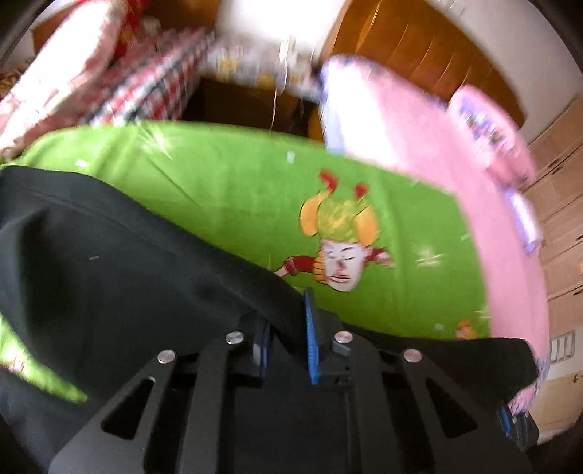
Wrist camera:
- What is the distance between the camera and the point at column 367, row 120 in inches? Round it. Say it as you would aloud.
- twenty-four inches
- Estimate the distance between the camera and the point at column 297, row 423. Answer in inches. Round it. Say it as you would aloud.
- five inches
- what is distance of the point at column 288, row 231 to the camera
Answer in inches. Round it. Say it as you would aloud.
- nine inches
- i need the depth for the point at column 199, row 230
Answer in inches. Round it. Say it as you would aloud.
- eight inches
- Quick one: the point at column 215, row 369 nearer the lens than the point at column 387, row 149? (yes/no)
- yes
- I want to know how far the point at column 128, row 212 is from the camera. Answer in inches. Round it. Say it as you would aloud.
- six inches
